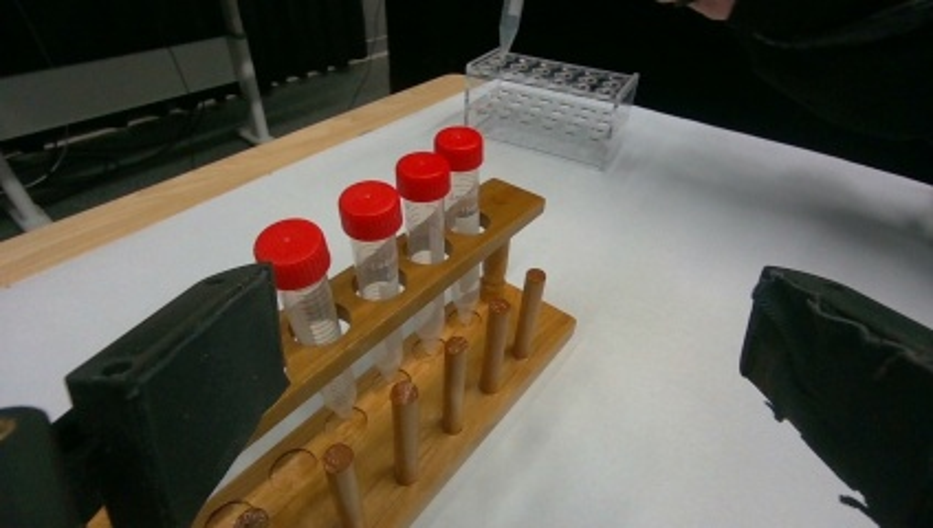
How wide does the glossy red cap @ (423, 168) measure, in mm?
20
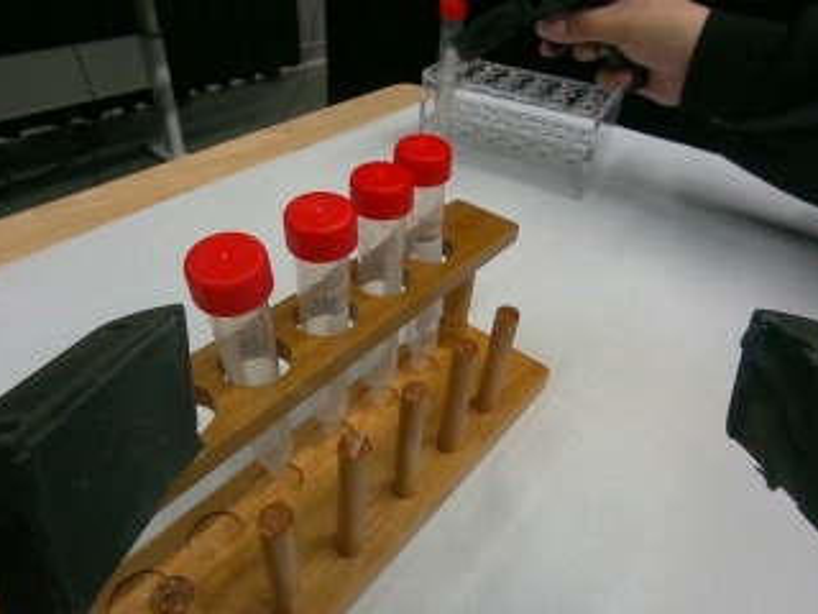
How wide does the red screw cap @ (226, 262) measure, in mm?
19
